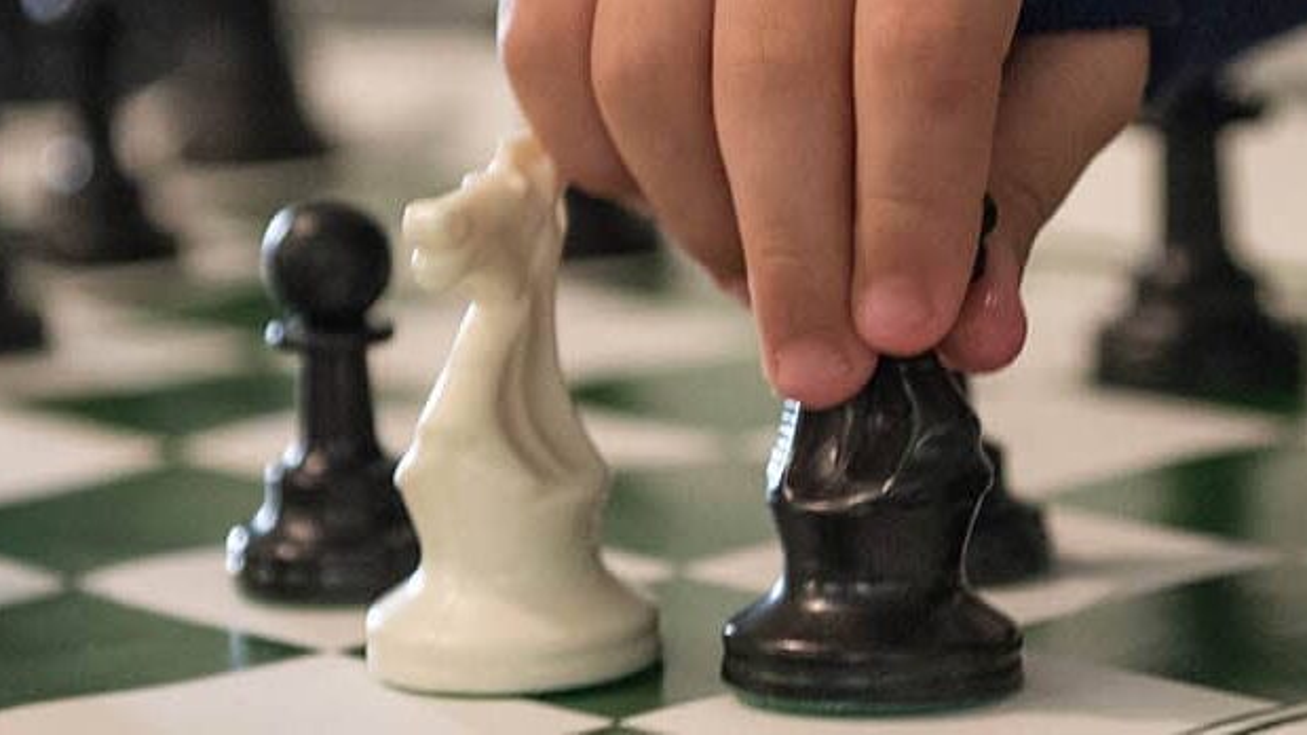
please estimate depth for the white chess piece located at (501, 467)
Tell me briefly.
652 millimeters or so.
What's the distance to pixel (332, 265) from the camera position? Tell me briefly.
695 millimeters from the camera.
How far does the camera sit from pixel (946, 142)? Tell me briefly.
Somewhere near 620 millimeters.
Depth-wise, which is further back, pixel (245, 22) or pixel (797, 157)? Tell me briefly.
It's pixel (245, 22).
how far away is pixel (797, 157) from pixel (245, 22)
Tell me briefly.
Looks like 449 millimeters.
